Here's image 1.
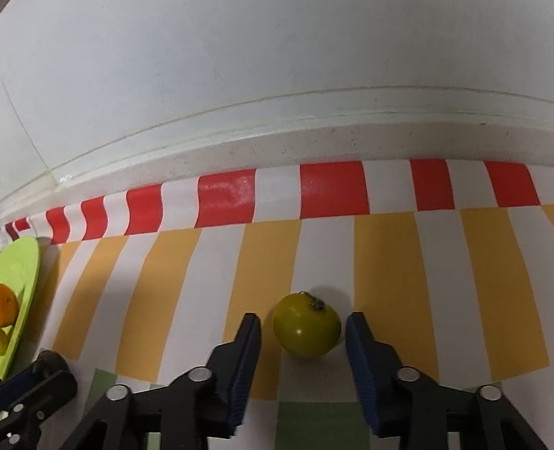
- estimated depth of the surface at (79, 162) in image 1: 22.3cm.
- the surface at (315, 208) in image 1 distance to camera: 18.2cm.
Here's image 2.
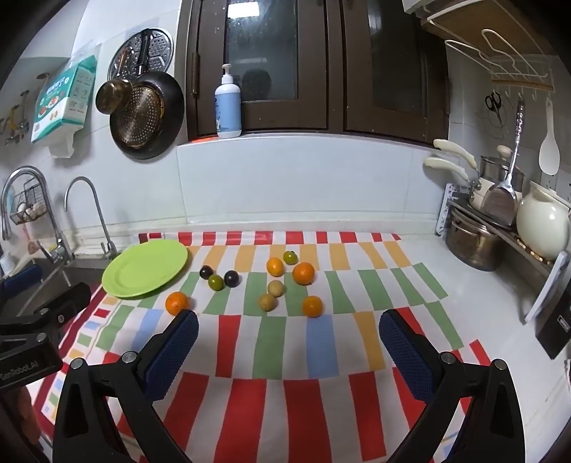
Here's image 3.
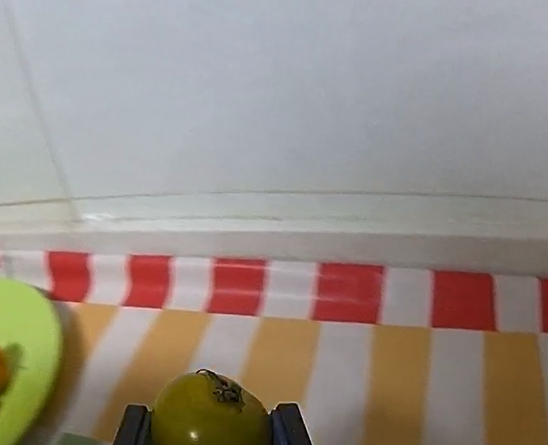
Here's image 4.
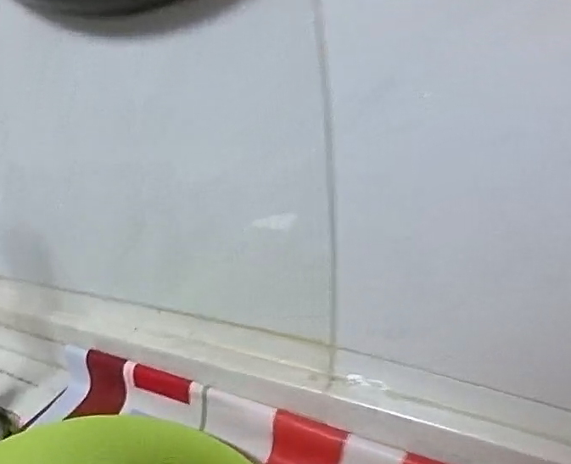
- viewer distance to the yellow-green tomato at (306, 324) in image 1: 10.7cm.
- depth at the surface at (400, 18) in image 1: 12.7cm.
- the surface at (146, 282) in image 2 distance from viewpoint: 37.6cm.
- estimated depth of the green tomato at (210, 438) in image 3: 10.6cm.
